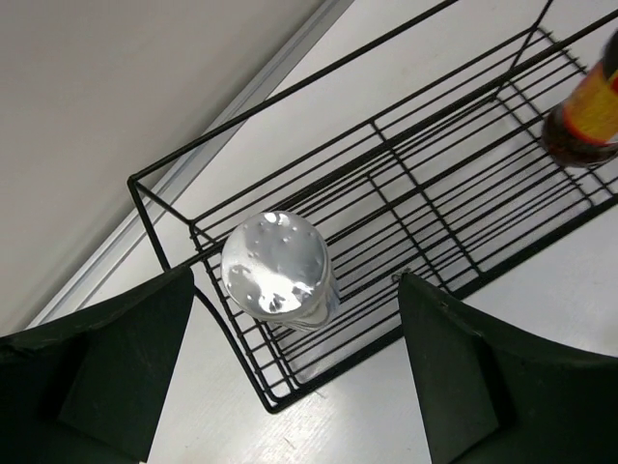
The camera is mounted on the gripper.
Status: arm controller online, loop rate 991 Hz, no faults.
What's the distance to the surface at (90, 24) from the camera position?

34.7cm.

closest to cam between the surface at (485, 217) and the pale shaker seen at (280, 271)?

The pale shaker seen at (280, 271).

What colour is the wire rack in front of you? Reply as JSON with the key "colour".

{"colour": "black"}

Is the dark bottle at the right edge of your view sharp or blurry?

Somewhat blurry

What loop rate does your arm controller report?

991 Hz

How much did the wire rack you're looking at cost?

Can't tell from the photo

